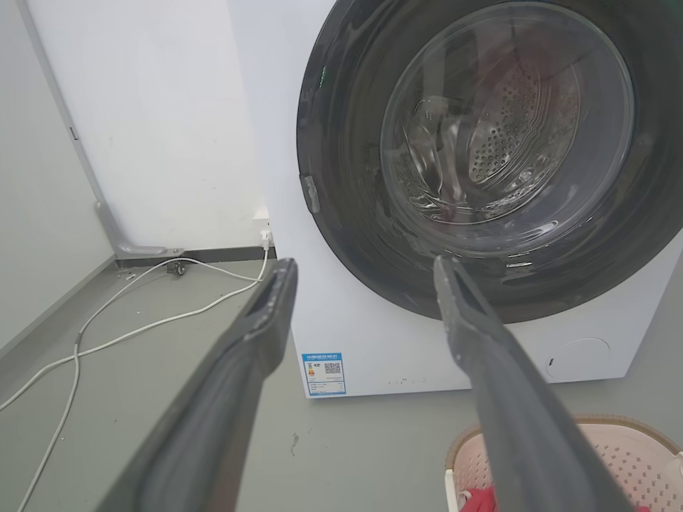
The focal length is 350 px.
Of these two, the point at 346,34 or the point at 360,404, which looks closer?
the point at 346,34

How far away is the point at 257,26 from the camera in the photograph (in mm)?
375

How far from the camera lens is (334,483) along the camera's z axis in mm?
586

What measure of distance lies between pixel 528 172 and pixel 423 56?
0.224m

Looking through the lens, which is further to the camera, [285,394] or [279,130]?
[285,394]

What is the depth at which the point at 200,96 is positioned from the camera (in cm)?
101.6

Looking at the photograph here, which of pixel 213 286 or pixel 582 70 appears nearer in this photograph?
pixel 582 70

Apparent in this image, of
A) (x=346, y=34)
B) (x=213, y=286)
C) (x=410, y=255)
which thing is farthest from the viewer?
(x=213, y=286)

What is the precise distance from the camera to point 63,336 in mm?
1037

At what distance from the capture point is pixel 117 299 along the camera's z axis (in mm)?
1184

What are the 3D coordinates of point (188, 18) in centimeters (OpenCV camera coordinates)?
(-40.1, -62.4, 91.5)

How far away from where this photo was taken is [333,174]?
433 millimetres

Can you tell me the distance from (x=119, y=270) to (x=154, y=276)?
0.534 feet

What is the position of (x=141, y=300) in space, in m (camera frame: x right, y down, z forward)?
(-0.628, 0.140, 1.159)

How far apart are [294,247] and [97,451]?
59.2 centimetres

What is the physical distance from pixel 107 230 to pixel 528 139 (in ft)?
4.300

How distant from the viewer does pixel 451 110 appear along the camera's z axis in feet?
1.432

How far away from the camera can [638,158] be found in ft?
1.263

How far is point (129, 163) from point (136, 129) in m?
0.118

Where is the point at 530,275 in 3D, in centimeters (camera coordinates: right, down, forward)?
(27.3, 2.8, 47.9)

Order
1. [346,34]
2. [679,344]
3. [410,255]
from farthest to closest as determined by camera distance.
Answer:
1. [679,344]
2. [410,255]
3. [346,34]

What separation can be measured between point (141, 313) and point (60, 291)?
0.231 metres

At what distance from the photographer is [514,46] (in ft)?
1.232
